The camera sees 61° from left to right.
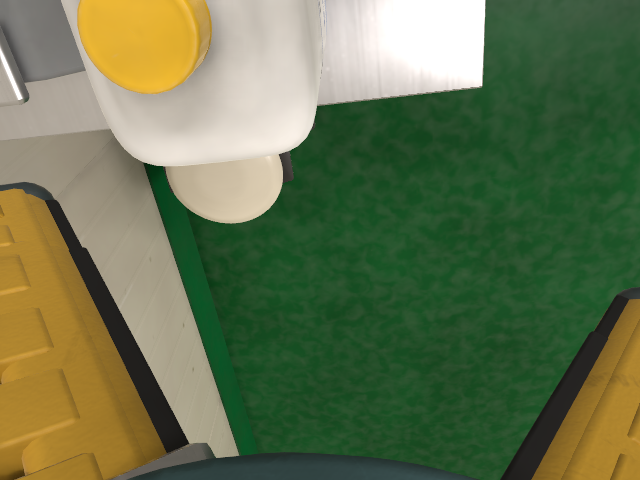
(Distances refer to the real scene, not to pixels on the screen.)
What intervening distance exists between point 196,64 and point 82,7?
4.4 cm

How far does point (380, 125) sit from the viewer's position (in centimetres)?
144.1

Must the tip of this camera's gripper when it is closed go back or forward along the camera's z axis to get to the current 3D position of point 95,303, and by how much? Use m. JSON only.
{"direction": "back", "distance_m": 0.035}

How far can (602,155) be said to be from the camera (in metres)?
1.46

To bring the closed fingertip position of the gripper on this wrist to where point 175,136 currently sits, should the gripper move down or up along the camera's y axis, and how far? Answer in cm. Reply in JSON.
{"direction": "up", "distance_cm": 6.5}

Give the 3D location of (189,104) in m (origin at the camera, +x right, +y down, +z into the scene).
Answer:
(-0.063, -0.065, 0.260)

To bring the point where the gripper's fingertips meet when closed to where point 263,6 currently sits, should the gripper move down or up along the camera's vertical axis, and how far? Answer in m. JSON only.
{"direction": "up", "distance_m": 0.117}

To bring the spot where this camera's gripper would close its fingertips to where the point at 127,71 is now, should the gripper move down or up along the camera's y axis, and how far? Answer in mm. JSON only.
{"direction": "up", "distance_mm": 78}

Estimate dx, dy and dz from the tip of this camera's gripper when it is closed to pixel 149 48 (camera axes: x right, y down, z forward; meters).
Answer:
(-0.068, -0.085, 0.089)

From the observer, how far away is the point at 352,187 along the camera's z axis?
1544 mm

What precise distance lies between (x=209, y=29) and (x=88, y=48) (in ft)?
0.15

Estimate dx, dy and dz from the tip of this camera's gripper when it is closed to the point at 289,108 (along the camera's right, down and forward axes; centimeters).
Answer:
(-1.8, -7.8, 15.5)

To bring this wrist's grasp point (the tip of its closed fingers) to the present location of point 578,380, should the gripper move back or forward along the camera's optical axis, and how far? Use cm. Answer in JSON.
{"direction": "back", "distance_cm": 3.1}

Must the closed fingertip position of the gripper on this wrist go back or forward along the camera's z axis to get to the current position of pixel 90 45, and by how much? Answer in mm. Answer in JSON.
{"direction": "forward", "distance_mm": 89}

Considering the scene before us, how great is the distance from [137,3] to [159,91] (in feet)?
0.11

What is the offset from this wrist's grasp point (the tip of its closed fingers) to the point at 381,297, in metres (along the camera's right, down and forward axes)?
(0.197, 0.175, 1.637)

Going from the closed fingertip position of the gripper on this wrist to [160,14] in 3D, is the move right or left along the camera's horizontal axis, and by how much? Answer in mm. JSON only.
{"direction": "left", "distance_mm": 62}

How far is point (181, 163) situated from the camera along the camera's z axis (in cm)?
29.9

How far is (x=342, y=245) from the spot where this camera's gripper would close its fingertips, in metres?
1.54

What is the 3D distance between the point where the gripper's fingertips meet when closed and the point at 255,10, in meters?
0.17
